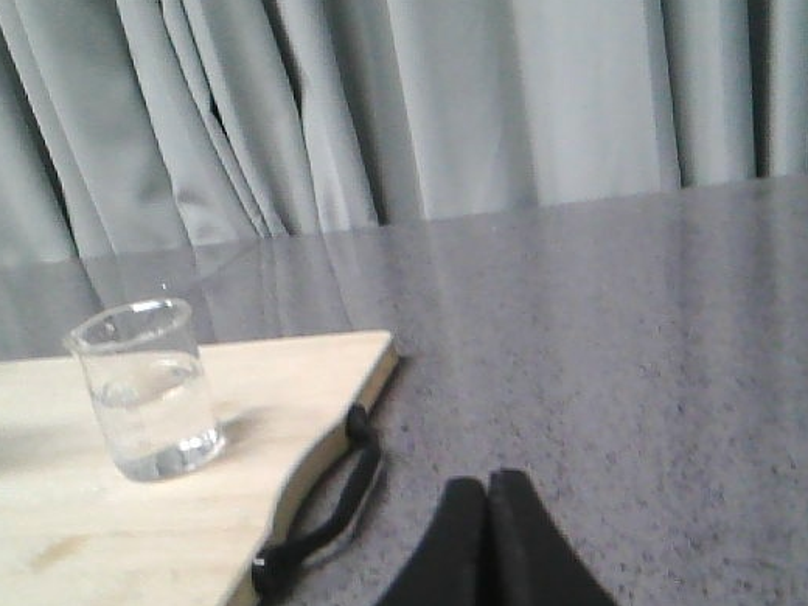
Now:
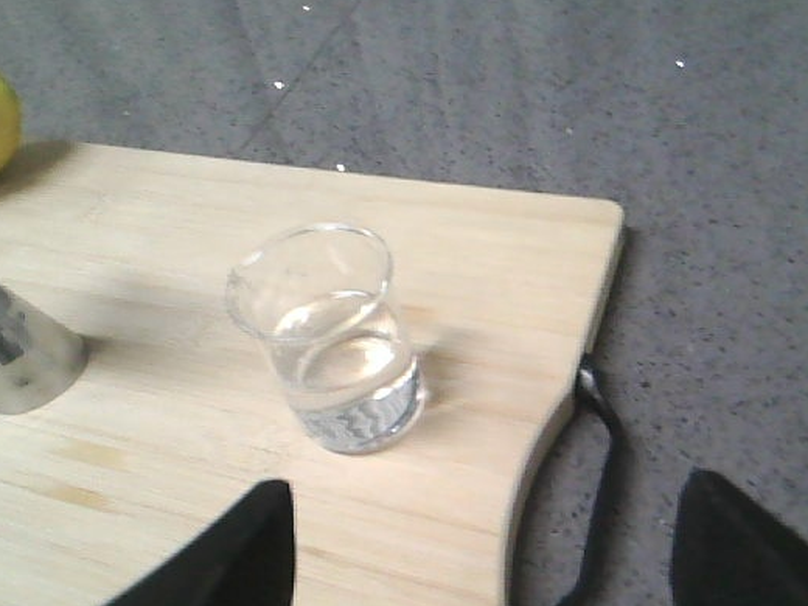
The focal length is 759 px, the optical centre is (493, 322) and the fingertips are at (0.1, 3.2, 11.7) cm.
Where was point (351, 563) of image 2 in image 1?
[148, 532]
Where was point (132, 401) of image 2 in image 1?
out of view
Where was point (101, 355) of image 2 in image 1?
out of view
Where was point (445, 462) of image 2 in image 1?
[232, 470]
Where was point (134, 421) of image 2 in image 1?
out of view
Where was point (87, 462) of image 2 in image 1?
out of view
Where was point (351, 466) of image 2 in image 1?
[155, 486]
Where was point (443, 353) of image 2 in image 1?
[243, 420]
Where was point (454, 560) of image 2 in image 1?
[233, 514]
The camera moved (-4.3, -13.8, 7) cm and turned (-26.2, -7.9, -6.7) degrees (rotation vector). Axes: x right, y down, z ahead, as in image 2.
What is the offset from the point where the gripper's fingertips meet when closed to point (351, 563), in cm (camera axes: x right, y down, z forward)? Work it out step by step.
In image 1: (148, 532)
Lens distortion: small
Corrected for the turn = (148, 532) rotated by (26.2, 7.9, 6.7) degrees = (270, 143)
Parallax in y = 143 - 563 = -420 px
Pixels from centre = 143 - 322 = -179 px
Depth = (focal length * move down - pixels from centre * move ahead) / parallax = (759 * (-13.8) - (-179) * 7) / (-420) = (-10474.2 - (-1253)) / (-420) = -9221.2 / (-420) = 22.0 cm
Right of the camera = (x - centre x) * depth / focal length = (351 - 493) * 22.0 / 759 = -4.1 cm
Down from the camera = (y - centre y) * depth / focal length = (563 - 322) * 22.0 / 759 = 7.0 cm
From the fingertips = (right, down, depth) - fingertips = (-4.1, 7.0, 22.0) - (0.1, 3.2, 11.7) = (-4.2, 3.8, 10.3) cm
Would the fingertips close on that exact spot? no
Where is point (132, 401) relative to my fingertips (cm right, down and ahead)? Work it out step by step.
In image 1: out of view, so can't triangulate
Estimated depth: about 27.3 cm
Right of the camera = (x - centre x) * depth / focal length = (132 - 493) * 27.3 / 759 = -13.0 cm
Down from the camera = (y - centre y) * depth / focal length = (401 - 322) * 27.3 / 759 = 2.8 cm
From the fingertips = (right, down, depth) - fingertips = (-13.0, 2.8, 27.3) - (0.1, 3.2, 11.7) = (-13.1, -0.4, 15.6) cm
Would the fingertips close on that exact spot? no
